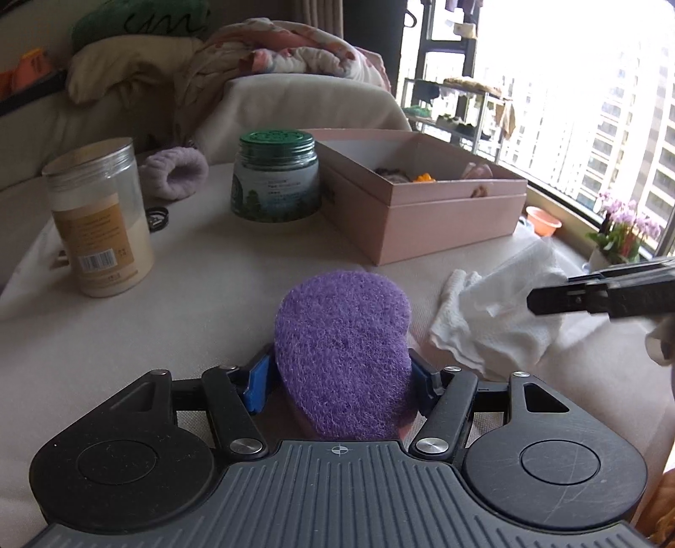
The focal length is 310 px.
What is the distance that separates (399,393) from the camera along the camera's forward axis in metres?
0.110

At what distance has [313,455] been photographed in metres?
0.060

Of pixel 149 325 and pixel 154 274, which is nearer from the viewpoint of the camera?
pixel 149 325

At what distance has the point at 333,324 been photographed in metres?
0.137

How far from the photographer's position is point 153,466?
0.048 metres

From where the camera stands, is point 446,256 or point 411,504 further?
point 446,256

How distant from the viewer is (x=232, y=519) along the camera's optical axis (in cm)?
4.0

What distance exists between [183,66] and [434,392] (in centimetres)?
98.3

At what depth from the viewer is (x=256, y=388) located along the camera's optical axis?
102mm

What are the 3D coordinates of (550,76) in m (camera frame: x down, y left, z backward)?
(-1.515, -1.578, -1.581)

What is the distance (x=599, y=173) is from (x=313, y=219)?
91.01 inches

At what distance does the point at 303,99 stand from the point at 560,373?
427 mm

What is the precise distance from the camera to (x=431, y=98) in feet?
7.063

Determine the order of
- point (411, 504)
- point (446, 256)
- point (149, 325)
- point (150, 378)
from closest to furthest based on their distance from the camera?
point (411, 504) → point (150, 378) → point (149, 325) → point (446, 256)

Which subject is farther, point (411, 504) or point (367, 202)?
point (367, 202)

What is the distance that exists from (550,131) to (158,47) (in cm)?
245.2

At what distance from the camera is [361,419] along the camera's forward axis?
10.3 cm

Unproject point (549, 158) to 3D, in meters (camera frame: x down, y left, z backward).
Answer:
(-0.905, -1.579, -1.864)

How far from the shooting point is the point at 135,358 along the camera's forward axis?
153 millimetres

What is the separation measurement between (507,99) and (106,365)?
2.406 meters

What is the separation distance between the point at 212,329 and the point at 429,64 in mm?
3268

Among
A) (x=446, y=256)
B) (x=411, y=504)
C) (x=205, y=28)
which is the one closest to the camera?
(x=411, y=504)

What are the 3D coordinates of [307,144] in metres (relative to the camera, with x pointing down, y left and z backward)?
(-0.110, 0.026, -0.242)
